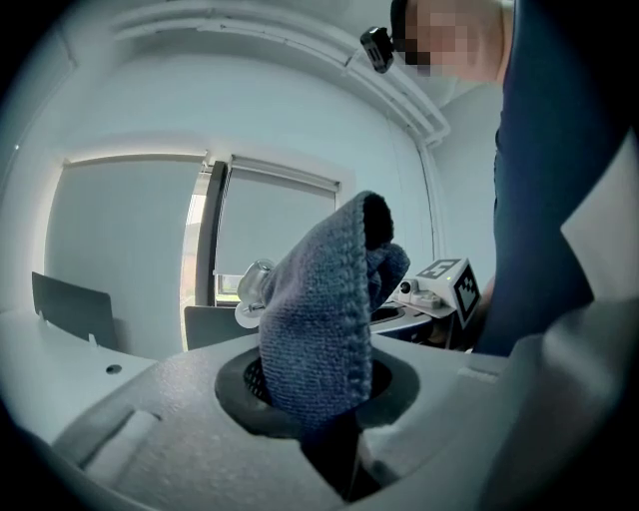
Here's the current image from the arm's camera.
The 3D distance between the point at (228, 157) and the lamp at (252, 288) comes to 88.6 centimetres.
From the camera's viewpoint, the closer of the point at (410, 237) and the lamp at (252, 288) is the lamp at (252, 288).
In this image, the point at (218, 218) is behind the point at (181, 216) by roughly 14.4 centimetres.
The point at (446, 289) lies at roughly 12.6 centimetres from the camera.
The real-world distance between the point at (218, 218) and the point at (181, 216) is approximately 18.7 centimetres.
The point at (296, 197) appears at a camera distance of 85.5 centimetres.
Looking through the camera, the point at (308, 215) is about 87.9 centimetres away.
